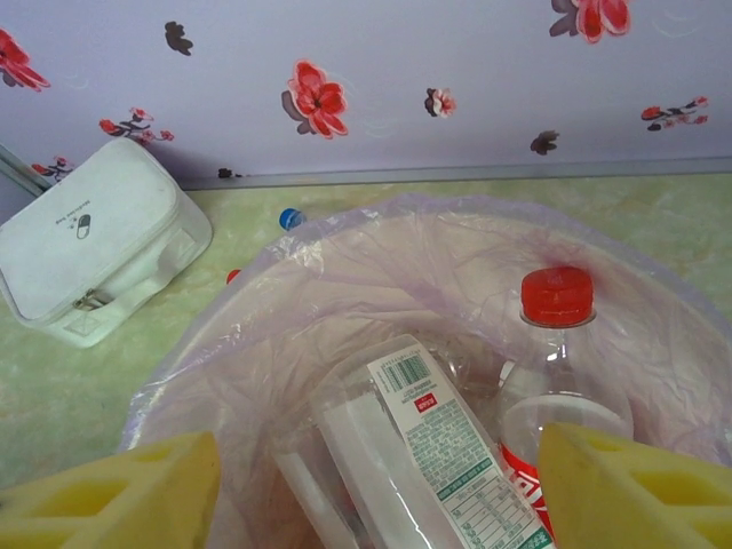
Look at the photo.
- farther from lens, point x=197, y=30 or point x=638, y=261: point x=197, y=30
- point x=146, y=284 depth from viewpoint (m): 0.581
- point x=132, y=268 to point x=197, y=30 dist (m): 0.297
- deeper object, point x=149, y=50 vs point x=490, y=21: point x=149, y=50
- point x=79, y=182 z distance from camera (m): 0.641
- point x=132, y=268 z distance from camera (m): 0.562
